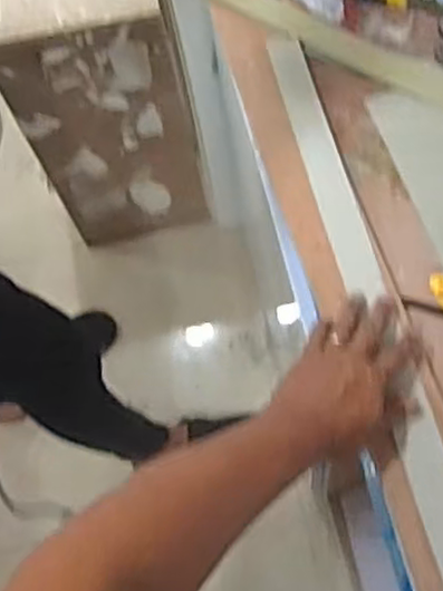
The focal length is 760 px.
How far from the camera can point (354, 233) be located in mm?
779

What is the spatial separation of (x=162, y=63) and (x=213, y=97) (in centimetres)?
10.4

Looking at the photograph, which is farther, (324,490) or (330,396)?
(324,490)

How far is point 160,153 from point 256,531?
74.3 centimetres

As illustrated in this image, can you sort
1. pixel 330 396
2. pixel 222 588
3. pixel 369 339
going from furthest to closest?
pixel 222 588 > pixel 369 339 > pixel 330 396

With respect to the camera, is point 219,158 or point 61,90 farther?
point 219,158

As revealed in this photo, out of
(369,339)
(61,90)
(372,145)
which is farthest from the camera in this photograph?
(61,90)

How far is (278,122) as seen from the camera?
0.86 metres

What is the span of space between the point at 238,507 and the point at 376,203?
410 mm

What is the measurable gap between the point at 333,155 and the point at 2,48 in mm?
632

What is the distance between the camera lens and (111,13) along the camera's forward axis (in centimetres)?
112.7

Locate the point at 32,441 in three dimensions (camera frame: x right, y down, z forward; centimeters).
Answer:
(-36.2, 27.6, 155.4)

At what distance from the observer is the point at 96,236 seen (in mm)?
1669

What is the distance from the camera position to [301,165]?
0.82 m

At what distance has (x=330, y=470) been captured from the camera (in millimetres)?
1342

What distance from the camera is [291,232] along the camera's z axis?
0.82 meters

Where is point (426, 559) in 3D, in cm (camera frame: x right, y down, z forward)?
(17.4, 21.9, 65.5)

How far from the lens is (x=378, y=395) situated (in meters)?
0.65

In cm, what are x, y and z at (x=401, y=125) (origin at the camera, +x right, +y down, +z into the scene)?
(20.8, -19.7, 84.8)

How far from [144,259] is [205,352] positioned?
27.4 centimetres

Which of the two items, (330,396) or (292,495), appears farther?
(292,495)

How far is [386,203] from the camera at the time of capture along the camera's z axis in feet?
2.64

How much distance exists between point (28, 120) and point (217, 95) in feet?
1.12
